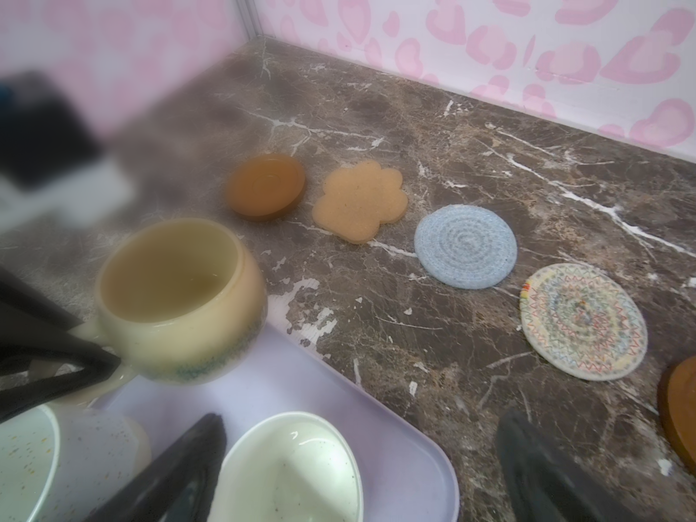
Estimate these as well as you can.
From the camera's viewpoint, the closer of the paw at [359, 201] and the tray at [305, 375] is the tray.
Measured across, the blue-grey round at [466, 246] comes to 11.0 centimeters.
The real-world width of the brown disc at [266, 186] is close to 11.0 centimeters.
